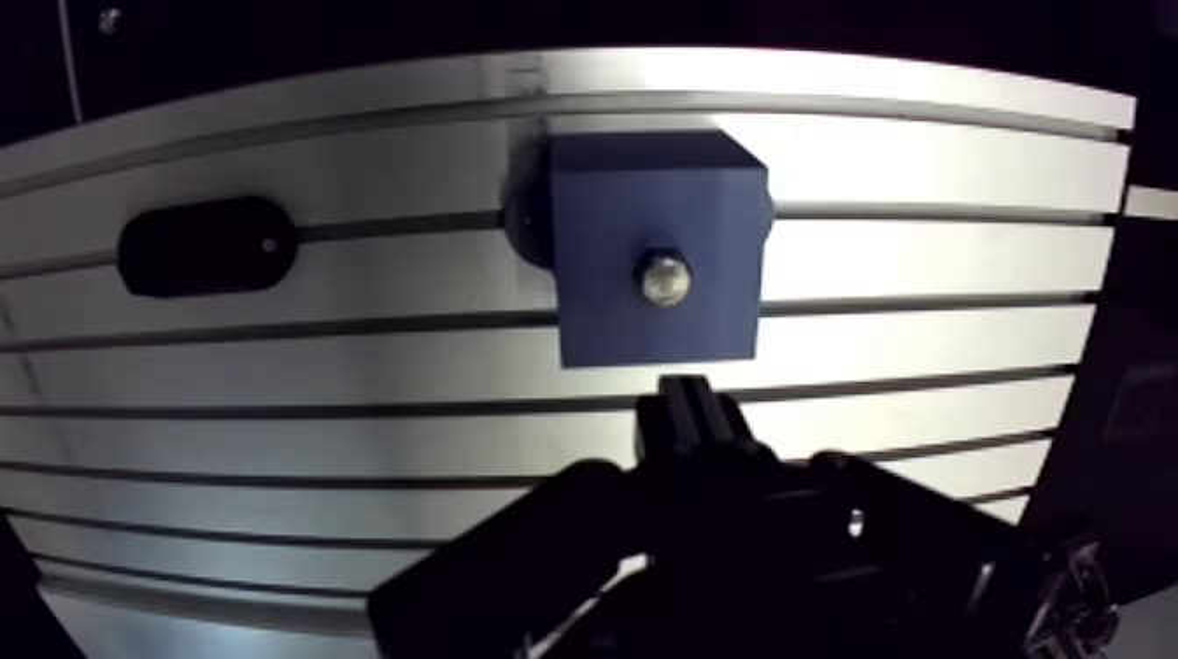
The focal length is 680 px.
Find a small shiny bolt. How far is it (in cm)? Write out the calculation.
Pixel: (665, 270)
Opposite edges: (665, 253), (665, 307)
Size in the image = 307 - 253 = 54 px
Actual size ~ 1.9 cm
Distance = focal length * actual size / size in the image = 680 * 1.9 / 54 = 23.9 cm
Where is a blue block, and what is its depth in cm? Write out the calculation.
Pixel: (656, 191)
Opposite edges: (554, 252), (762, 242)
Size in the image = sqrt((762 - 554)**2 + (252 - 242)**2) = 208 px
Actual size ~ 7.3 cm
Distance = focal length * actual size / size in the image = 680 * 7.3 / 208 = 23.9 cm
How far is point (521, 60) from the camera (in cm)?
26.4
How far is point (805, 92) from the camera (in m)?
0.267
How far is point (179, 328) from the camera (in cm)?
32.1
